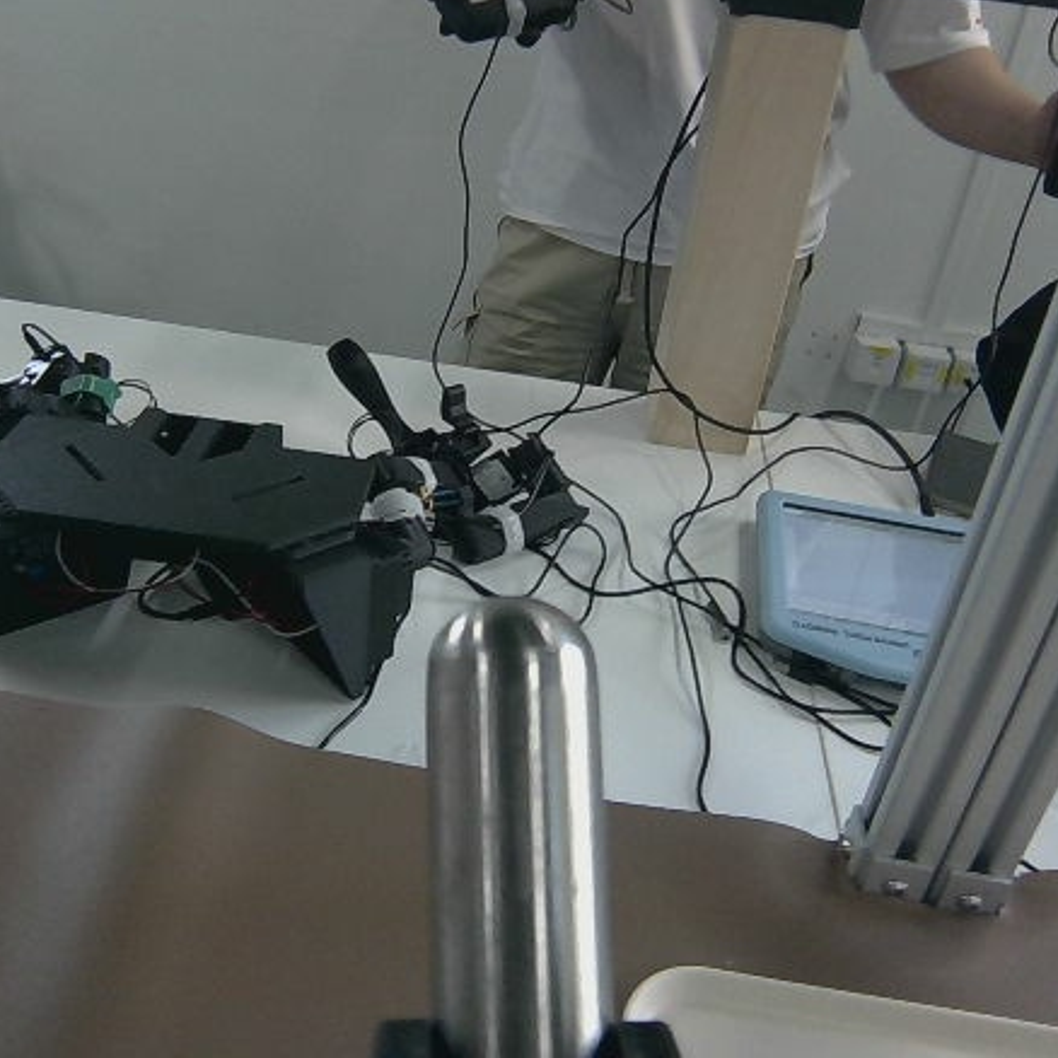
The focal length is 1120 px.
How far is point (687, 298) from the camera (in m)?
1.008
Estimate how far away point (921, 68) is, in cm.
130.8
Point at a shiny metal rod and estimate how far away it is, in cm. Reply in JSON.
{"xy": [522, 979], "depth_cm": 12.2}
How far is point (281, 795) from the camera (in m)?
0.521
